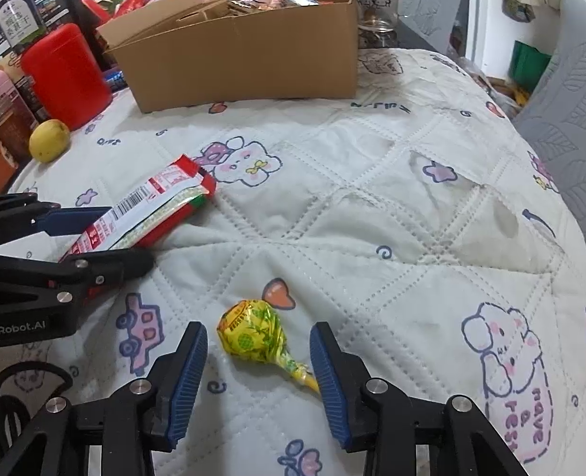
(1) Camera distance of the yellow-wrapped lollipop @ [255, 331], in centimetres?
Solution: 10.9 cm.
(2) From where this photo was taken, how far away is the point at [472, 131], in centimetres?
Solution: 18.8 cm.
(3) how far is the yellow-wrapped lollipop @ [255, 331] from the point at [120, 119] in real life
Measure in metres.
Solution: 0.320 m.
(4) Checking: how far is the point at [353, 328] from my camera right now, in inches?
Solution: 4.3 in.
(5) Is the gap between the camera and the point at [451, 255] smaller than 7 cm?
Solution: No.
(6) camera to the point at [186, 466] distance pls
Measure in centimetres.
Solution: 9.1 cm.
